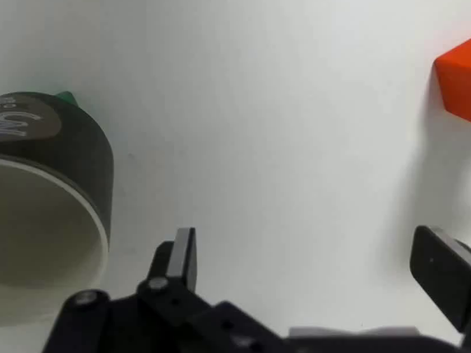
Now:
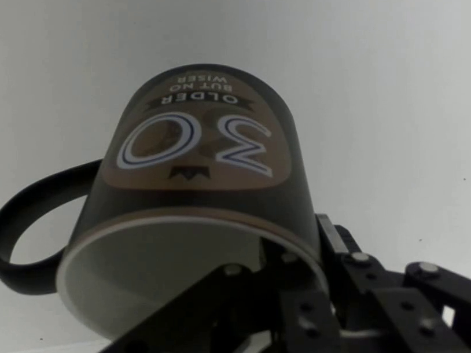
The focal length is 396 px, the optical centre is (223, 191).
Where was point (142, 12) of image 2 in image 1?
[146, 263]
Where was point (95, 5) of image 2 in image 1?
[118, 263]
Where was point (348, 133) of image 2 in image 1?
[281, 310]
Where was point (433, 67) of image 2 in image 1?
[323, 268]
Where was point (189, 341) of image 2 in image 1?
on the gripper
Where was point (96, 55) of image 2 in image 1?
[116, 288]
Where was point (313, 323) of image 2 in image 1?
on the gripper
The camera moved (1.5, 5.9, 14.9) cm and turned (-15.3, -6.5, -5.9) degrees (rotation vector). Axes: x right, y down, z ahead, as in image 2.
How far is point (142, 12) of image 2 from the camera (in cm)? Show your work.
In image 1: (146, 263)
Lens distortion: small
With the camera's turn undone = (146, 263) rotated by (15.3, 6.5, 5.9) degrees = (191, 150)
Parallax in y = 150 - 12 = 138 px
Pixels from centre = 150 - 191 = -41 px
Depth = (focal length * move down - pixels from centre * move ahead) / parallax = (396 * 5.9 - (-41) * 14.9) / 138 = (2336.4 - (-610.9)) / 138 = 2947.3 / 138 = 21.4 cm
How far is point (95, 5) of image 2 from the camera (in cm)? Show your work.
In image 1: (118, 263)
Lens distortion: small
With the camera's turn undone = (118, 263) rotated by (15.3, 6.5, 5.9) degrees = (165, 148)
Parallax in y = 148 - 5 = 143 px
Pixels from centre = 148 - 191 = -43 px
Depth = (focal length * move down - pixels from centre * move ahead) / parallax = (396 * 5.9 - (-43) * 14.9) / 143 = (2336.4 - (-640.7)) / 143 = 2977.1 / 143 = 20.8 cm
